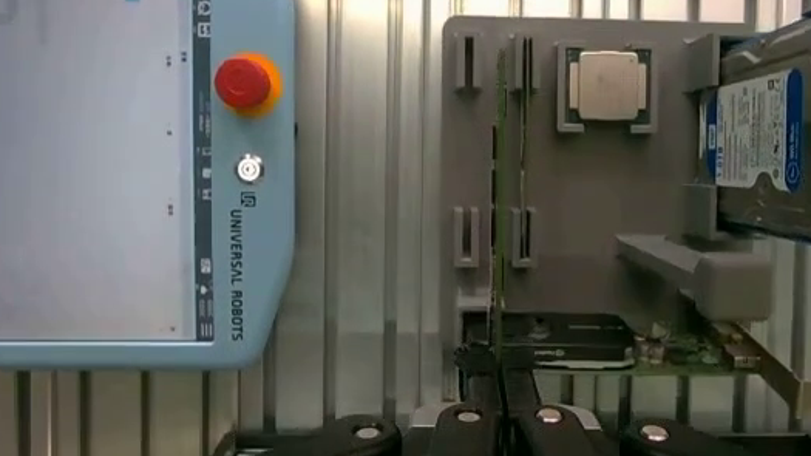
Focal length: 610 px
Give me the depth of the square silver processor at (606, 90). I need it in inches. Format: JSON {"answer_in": 15.2}
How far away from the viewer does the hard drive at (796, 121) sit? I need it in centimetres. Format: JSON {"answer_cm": 28.9}
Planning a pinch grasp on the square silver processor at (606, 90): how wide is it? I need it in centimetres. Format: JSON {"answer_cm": 4.9}
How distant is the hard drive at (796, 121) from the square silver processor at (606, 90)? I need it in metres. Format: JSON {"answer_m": 0.122}
